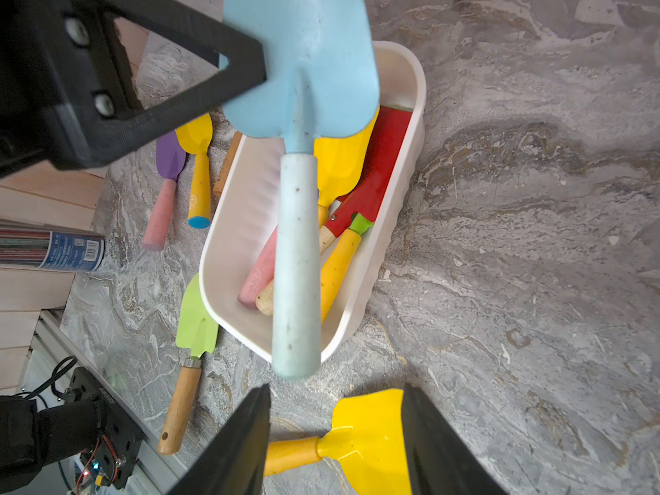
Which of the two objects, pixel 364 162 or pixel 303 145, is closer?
pixel 303 145

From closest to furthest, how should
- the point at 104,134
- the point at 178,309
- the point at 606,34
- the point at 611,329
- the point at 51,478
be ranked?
the point at 104,134 → the point at 611,329 → the point at 606,34 → the point at 178,309 → the point at 51,478

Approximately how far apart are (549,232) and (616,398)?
0.102 metres

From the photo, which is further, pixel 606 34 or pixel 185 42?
pixel 606 34

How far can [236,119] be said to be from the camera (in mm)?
130

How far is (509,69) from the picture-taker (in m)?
0.223

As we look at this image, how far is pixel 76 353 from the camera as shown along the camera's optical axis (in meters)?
0.485

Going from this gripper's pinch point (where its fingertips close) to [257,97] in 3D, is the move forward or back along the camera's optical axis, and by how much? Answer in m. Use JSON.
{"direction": "forward", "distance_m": 0.030}

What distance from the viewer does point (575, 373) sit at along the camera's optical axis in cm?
17.7

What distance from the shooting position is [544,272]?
0.632ft

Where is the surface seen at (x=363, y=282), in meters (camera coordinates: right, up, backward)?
(0.023, -0.022, -0.193)

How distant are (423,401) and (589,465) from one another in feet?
0.589

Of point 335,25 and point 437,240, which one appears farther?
point 437,240

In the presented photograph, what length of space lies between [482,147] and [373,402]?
0.697ft

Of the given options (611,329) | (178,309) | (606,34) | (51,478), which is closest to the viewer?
(611,329)

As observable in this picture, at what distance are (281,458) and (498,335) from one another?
207mm

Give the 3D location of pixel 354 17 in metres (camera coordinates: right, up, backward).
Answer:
(0.010, 0.088, -0.113)

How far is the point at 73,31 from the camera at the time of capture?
0.093 m

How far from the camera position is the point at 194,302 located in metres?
0.354

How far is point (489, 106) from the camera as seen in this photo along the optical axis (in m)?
0.226

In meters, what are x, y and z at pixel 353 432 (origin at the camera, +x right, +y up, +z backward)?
(0.020, -0.145, -0.234)

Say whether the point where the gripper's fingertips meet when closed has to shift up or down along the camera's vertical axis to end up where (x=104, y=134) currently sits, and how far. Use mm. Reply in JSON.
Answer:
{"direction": "up", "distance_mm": 88}

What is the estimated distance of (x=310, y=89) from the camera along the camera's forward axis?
0.412 ft

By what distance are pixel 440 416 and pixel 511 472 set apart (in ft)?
0.574

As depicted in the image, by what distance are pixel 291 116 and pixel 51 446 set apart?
474mm

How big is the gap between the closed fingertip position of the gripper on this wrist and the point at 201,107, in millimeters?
119

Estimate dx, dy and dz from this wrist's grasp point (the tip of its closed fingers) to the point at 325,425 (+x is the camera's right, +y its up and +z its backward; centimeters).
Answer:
(-0.7, -10.2, -15.9)
